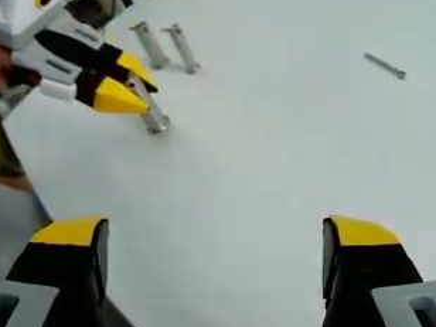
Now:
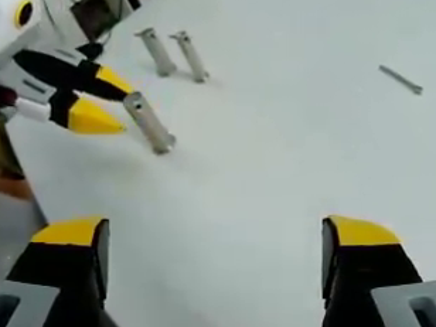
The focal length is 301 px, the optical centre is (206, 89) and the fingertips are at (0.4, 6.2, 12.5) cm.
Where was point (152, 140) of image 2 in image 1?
[151, 132]
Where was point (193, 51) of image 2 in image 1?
[185, 43]
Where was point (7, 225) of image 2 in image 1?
[9, 218]
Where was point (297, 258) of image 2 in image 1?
[297, 255]
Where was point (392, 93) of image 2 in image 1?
[381, 83]
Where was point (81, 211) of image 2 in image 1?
[81, 209]
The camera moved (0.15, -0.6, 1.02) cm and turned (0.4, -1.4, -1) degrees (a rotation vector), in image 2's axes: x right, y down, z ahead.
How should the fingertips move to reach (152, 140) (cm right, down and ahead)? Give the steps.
Same point in image 1: (151, 132)
Lens distortion: small
Without the rotation = (151, 132) rotated by (-0.4, 1.4, 1) degrees = (158, 133)
Parallax in y = 133 − 140 = -7 px, too small to triangulate
Depth ≈ 27.4 cm
Right of the camera ≈ -5.0 cm
Down from the camera ≈ 4.8 cm
From the fingertips = (right, down, depth) − fingertips = (-5.0, 4.8, 27.4) − (0.4, 6.2, 12.5) = (-5.4, -1.4, 14.9) cm
Between the fingers? no
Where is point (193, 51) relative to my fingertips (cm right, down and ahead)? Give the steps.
Same point in image 1: (185, 43)
Lens distortion: small
Without the rotation = (185, 43) rotated by (-0.4, 1.4, 1) degrees = (193, 45)
Parallax in y = 45 − 51 = -6 px, too small to triangulate
Depth ≈ 32.7 cm
Right of the camera = (x − centre x) × depth ÷ focal length = (193 − 206) × 32.7 ÷ 301 = -1.4 cm
Down from the camera = (y − centre y) × depth ÷ focal length = (51 − 89) × 32.7 ÷ 301 = -4.1 cm
From the fingertips = (right, down, depth) − fingertips = (-1.4, -4.1, 32.7) − (0.4, 6.2, 12.5) = (-1.8, -10.3, 20.2) cm
Between the fingers? no
